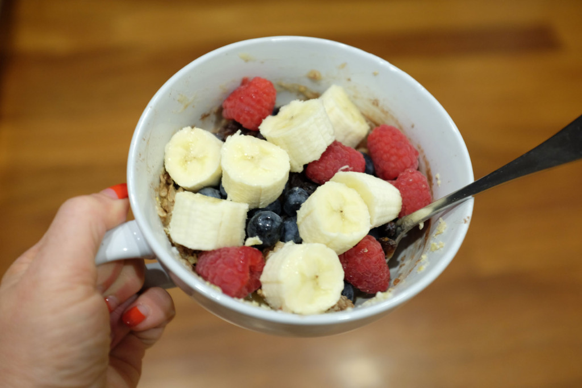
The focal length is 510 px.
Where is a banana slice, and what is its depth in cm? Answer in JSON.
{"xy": [302, 279], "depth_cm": 17.8}
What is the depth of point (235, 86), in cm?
22.2
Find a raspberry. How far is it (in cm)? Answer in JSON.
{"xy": [232, 269], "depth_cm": 17.5}
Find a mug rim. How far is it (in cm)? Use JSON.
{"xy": [271, 312], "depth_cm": 16.0}
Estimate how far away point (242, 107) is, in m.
0.21
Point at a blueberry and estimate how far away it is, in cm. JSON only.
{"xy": [265, 228], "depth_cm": 18.8}
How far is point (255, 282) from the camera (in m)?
0.18
